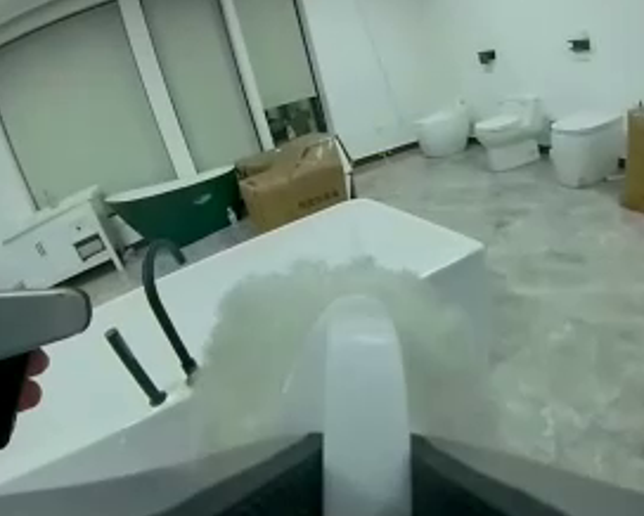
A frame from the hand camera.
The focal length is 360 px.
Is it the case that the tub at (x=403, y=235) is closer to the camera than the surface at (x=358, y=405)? Nope.
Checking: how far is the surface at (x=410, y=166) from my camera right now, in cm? 396.8 cm or so.
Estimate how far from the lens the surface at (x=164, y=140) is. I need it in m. I'd say 3.821 m.
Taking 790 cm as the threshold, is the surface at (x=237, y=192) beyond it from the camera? Nope.
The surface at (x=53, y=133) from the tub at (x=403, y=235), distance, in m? Close to 4.151 m.
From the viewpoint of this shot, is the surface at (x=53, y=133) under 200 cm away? Nope.
